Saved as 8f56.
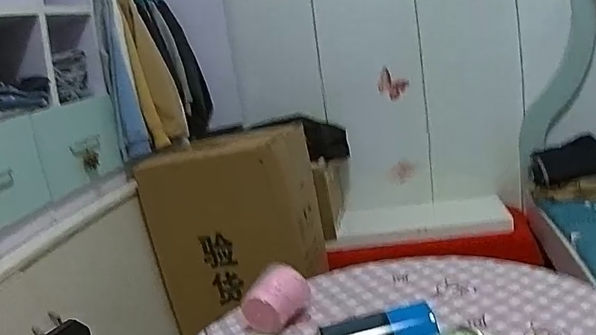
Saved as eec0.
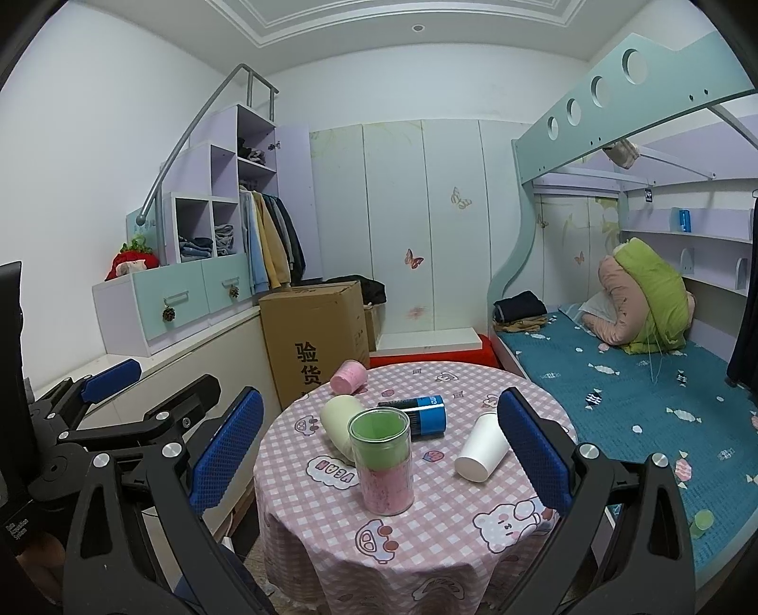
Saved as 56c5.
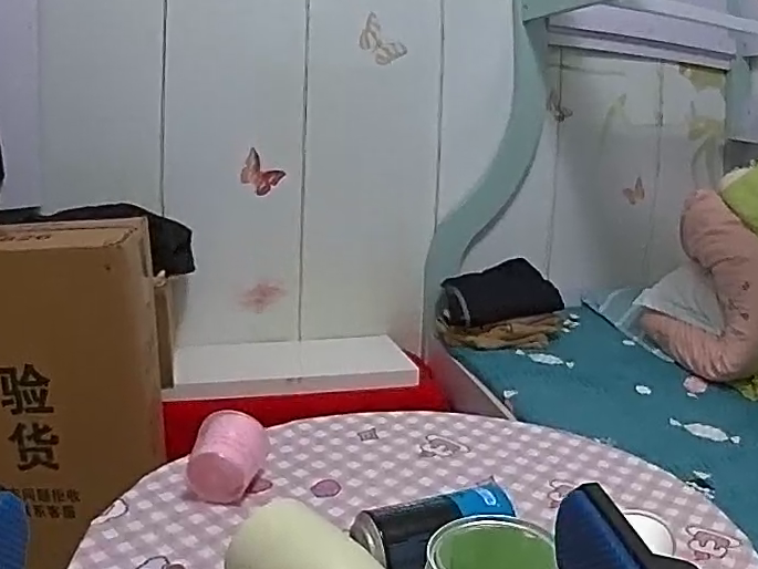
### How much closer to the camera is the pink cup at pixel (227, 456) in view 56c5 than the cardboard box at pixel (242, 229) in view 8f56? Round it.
25 inches

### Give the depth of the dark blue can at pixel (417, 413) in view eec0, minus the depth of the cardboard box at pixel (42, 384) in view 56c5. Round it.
-30 inches

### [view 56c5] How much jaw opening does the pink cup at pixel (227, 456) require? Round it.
3 inches

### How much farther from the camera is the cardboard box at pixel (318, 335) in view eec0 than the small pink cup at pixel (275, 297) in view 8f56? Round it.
30 inches

